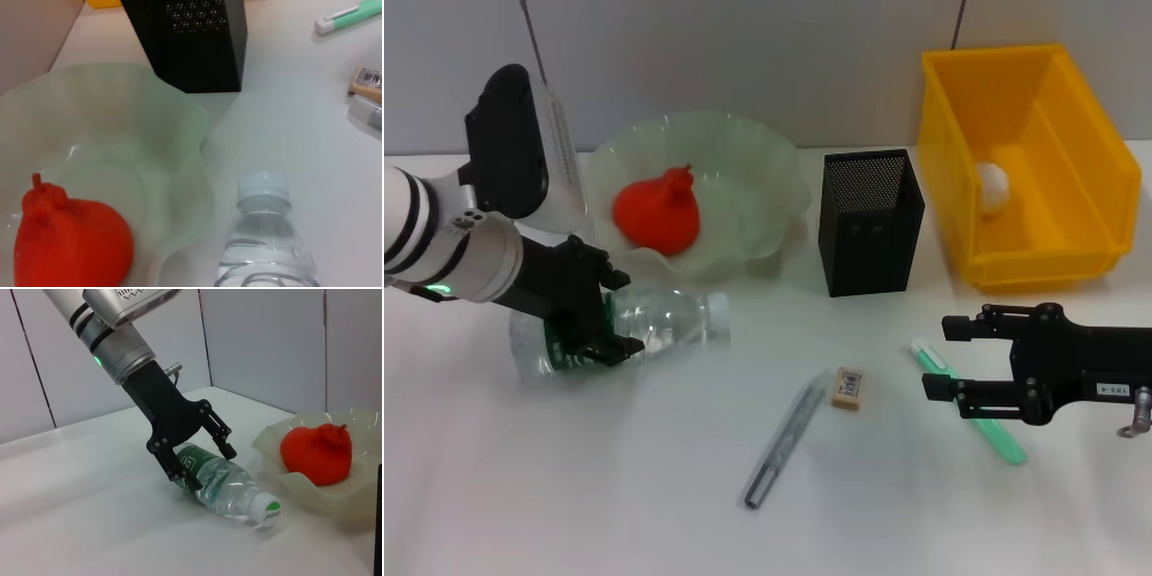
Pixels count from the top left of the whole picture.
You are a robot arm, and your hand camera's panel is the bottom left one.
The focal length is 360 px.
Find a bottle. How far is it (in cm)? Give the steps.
Position in the image: (230, 491)
Endpoints: (212, 511), (236, 464)
Size in pixels = sqrt((236 - 212)**2 + (511 - 464)**2) = 53 px
Real size ~ 6.1 cm
Depth = focal length * real size / size in pixels = 360 * 6.1 / 53 = 41.4 cm
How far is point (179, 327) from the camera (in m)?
0.879
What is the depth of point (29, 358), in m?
0.770
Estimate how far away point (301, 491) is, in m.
0.412
